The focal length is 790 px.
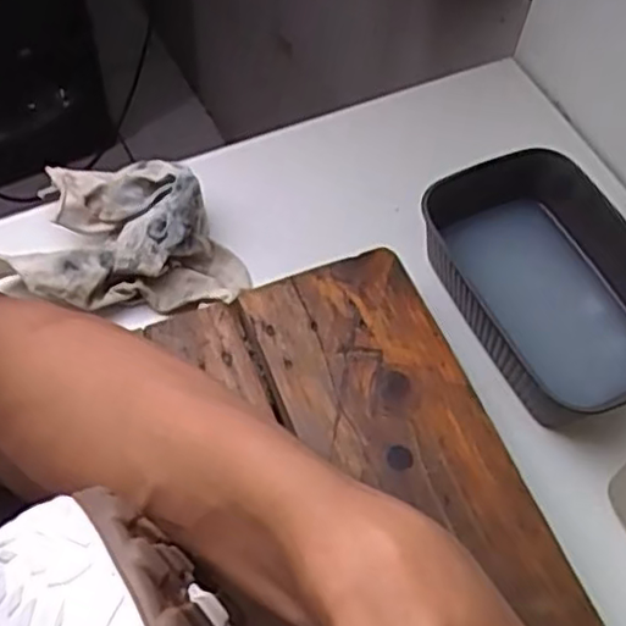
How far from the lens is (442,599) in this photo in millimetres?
160

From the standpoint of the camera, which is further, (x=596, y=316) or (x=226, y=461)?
(x=596, y=316)

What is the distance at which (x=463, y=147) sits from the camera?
0.50 meters

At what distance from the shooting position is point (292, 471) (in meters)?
0.20

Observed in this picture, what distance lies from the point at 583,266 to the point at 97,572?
0.39 meters

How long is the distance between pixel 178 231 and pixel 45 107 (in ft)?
3.35

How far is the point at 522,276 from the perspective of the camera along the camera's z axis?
498mm

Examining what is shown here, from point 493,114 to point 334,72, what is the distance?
72.1 cm

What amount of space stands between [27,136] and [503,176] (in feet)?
3.60

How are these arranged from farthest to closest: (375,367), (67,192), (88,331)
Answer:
1. (67,192)
2. (375,367)
3. (88,331)

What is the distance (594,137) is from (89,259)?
372mm

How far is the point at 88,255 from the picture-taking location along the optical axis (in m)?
0.46

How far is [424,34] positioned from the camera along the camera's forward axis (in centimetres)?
93.5

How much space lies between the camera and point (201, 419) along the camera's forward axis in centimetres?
23.3

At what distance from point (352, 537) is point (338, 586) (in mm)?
11

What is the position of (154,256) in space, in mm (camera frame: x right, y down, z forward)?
(-93, -33, 463)

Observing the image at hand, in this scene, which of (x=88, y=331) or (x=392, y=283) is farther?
(x=392, y=283)

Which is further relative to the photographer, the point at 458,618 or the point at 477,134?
the point at 477,134

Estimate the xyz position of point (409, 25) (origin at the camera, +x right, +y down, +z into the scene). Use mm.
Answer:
(115, -344, 931)

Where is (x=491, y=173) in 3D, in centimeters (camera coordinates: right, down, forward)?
(11.1, -8.7, 48.9)

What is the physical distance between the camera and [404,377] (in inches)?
16.56

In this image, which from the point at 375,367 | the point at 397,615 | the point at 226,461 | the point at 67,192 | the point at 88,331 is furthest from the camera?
the point at 67,192

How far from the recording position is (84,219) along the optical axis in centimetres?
47.7
